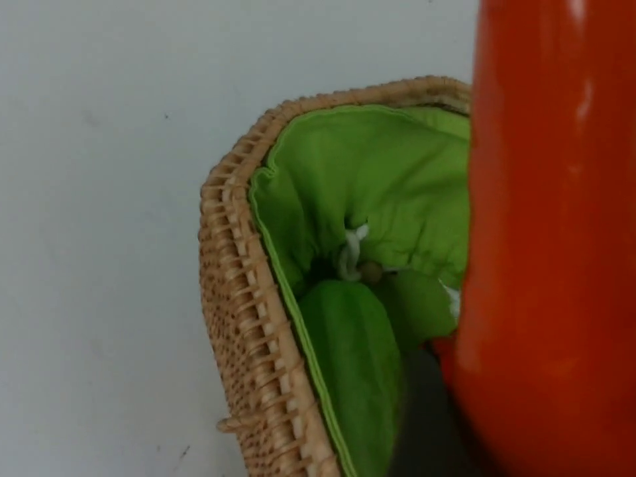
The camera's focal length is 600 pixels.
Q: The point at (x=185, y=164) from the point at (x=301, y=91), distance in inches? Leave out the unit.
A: 4.4
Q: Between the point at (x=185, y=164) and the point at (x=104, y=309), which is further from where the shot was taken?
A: point at (x=185, y=164)
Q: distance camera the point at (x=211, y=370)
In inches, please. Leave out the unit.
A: 12.9
